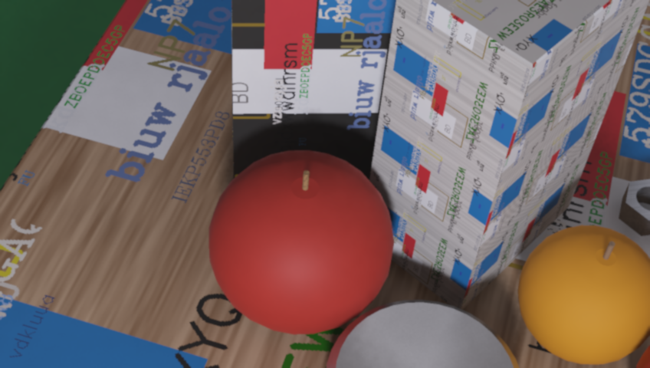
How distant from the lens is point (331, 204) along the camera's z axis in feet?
1.46

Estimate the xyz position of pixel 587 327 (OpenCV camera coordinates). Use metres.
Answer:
(0.113, 0.062, 0.451)

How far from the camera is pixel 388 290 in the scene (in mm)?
509

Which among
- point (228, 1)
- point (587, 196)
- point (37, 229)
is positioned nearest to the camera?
point (37, 229)

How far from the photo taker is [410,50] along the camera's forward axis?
41.9cm

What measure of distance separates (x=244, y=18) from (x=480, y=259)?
0.15 m

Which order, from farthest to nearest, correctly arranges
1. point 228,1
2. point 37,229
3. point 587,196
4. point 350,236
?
point 228,1
point 587,196
point 37,229
point 350,236

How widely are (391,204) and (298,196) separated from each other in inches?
2.54

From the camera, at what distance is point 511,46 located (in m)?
0.38

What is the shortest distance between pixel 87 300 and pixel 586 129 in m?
0.25

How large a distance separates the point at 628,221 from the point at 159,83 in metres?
0.26

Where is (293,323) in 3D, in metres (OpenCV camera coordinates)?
(-0.013, 0.060, 0.451)

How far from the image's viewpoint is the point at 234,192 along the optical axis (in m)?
0.46

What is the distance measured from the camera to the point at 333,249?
1.435 ft

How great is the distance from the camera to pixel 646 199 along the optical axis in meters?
0.55

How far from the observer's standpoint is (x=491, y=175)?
427 mm

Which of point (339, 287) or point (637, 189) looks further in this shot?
point (637, 189)

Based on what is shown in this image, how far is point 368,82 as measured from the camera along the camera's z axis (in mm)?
482

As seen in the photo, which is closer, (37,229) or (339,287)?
(339,287)

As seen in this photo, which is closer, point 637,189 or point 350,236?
point 350,236

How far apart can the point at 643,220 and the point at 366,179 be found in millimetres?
159

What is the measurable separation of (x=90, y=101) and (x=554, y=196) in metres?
0.26

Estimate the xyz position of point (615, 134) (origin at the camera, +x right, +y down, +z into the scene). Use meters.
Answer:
(0.162, -0.028, 0.585)
